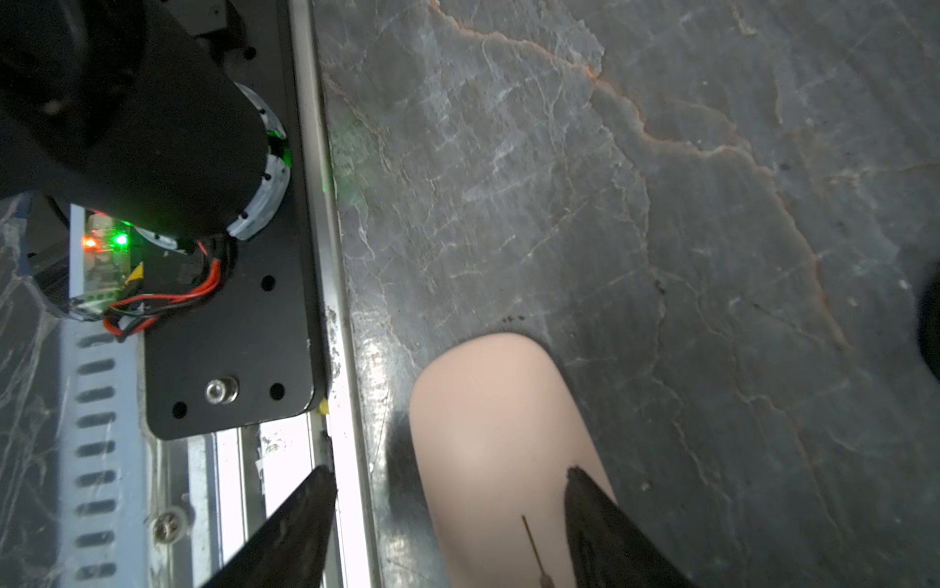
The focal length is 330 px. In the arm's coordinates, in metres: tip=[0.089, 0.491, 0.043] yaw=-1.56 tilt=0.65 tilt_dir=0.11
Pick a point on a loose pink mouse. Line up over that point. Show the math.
Loose pink mouse: at (498, 406)
Spot straight below the gripper: (456, 470)
Error right in the picture ≈ 0.013 m
Error up in the picture ≈ 0.019 m
Picture right, in the arm's axes = (cos(yaw), sin(yaw)) = (cos(-1.56), sin(-1.56)) = (0.011, -1.000)
Picture up, in the arm's axes = (-sin(yaw), cos(yaw)) = (1.000, 0.011)
Move = error right × picture right + error up × picture up = 0.013 × (0.011, -1.000) + 0.019 × (1.000, 0.011) = (0.019, -0.013) m
Target = tip + move = (0.089, 0.491) + (0.019, -0.013) = (0.108, 0.478) m
Distance to move = √(0.019² + (-0.013)²) = 0.023 m
Lined up already (within 0.02 m)? 0.023 ≥ 0.02, so no
